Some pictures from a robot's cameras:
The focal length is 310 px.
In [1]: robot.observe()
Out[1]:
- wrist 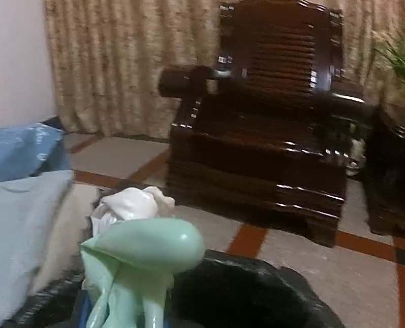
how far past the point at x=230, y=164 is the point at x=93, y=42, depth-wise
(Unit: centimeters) ~92 cm
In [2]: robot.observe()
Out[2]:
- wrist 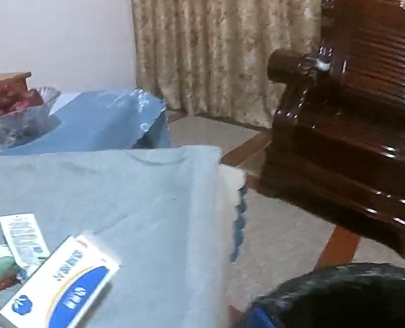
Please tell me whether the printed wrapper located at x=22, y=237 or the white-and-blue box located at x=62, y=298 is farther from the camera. the printed wrapper
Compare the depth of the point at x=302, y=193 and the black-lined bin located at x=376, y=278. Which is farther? the point at x=302, y=193
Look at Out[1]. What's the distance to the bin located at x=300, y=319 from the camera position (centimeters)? ~26 cm
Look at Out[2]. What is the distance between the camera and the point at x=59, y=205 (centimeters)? ~39 cm
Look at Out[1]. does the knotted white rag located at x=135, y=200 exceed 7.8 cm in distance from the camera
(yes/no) yes
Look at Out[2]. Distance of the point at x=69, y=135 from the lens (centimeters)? ~66 cm
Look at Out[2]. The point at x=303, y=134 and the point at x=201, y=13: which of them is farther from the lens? the point at x=201, y=13
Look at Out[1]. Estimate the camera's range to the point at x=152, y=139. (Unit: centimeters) ~231 cm
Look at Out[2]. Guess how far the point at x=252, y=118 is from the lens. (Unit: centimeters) ~220 cm
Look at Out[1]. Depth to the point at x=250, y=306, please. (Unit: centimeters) ~31 cm
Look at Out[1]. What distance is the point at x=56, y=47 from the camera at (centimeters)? ~232 cm
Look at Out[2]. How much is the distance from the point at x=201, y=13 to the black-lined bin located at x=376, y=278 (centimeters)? ~217 cm
